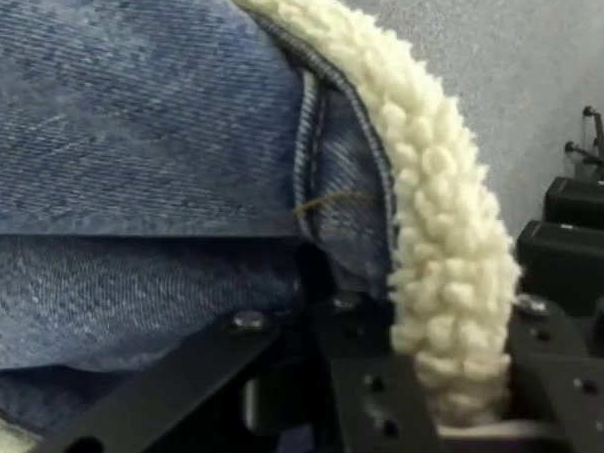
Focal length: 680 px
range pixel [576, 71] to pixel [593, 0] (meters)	0.50
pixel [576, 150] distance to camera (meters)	4.68
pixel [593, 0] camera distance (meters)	4.62
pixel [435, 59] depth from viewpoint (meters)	3.05
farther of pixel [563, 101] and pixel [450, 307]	pixel [563, 101]
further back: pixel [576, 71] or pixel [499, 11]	pixel [576, 71]
